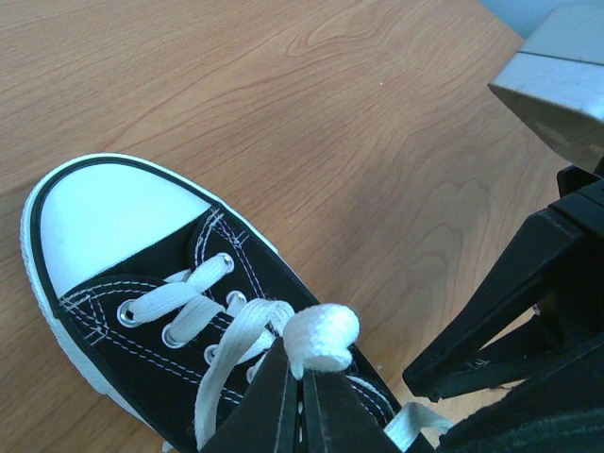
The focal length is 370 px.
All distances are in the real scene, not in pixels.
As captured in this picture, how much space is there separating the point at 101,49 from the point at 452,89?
292 mm

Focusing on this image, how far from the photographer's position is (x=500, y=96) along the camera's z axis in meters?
0.093

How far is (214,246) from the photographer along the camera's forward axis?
0.154 metres

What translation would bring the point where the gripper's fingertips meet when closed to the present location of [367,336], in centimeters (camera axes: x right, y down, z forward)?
(3.6, 2.4, 10.3)

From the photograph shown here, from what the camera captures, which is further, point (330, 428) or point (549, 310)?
point (549, 310)

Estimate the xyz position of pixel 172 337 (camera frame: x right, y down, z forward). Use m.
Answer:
(-0.044, 0.038, 0.129)

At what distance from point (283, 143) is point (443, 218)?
0.123 m

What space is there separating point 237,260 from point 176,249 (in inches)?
1.03

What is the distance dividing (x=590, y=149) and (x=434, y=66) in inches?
12.15

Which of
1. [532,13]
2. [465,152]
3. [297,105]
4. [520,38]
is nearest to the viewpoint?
[297,105]

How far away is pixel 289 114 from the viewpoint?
256mm

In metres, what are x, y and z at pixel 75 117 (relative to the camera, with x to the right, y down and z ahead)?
(-0.122, -0.061, 0.200)

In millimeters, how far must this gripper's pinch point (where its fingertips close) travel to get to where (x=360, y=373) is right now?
58

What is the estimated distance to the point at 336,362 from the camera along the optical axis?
75mm

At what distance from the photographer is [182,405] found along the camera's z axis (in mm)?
128

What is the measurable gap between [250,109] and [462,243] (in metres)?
0.172

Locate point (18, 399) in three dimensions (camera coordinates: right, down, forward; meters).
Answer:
(-0.106, 0.065, 0.138)

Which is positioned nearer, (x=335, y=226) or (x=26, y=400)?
(x=26, y=400)

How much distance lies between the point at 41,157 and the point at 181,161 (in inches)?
2.69

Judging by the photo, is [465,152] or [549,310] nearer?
[549,310]

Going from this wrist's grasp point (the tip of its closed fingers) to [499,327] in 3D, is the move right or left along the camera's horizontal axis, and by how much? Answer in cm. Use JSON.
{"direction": "right", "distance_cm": 6.7}

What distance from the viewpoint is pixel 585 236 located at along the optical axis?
0.368ft

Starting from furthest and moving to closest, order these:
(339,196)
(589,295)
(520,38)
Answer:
(520,38) → (339,196) → (589,295)

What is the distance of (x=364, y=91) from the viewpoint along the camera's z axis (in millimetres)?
297

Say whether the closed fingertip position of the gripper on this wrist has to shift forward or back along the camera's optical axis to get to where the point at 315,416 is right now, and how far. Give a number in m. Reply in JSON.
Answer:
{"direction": "back", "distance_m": 0.034}

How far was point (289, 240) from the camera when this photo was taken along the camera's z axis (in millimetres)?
210

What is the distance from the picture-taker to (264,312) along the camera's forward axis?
0.376ft
